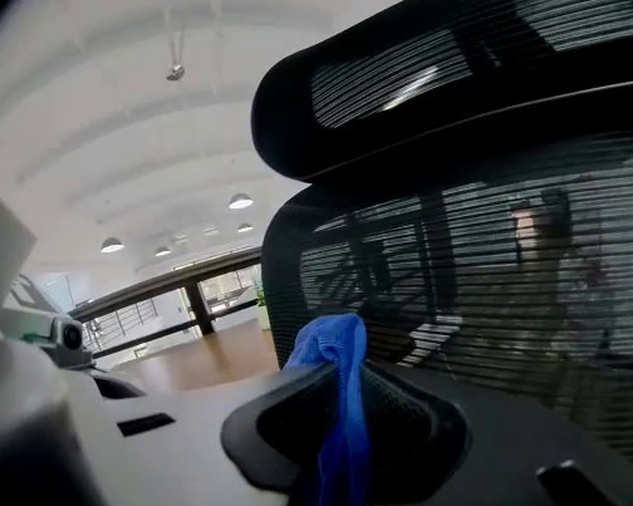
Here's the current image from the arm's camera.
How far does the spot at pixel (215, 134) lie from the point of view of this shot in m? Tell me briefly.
3.40 metres or so.

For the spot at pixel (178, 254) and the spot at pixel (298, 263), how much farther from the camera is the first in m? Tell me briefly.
by 5.91 metres

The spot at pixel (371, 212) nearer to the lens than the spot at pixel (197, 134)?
yes

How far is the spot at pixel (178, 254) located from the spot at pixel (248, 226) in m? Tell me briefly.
~2.60 metres

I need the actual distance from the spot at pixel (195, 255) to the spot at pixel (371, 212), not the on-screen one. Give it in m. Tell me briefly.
Roughly 7.69 metres.

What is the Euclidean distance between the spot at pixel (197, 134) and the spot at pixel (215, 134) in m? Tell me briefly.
roughly 0.34 metres

